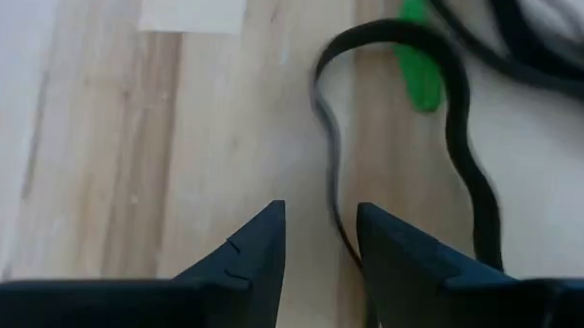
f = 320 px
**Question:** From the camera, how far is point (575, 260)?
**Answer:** 11.0cm.

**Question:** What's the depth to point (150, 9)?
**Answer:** 12.9cm.

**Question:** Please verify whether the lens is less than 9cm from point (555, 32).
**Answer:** No.

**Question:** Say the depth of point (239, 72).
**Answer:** 12.4cm.

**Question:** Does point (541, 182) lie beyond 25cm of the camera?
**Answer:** No.

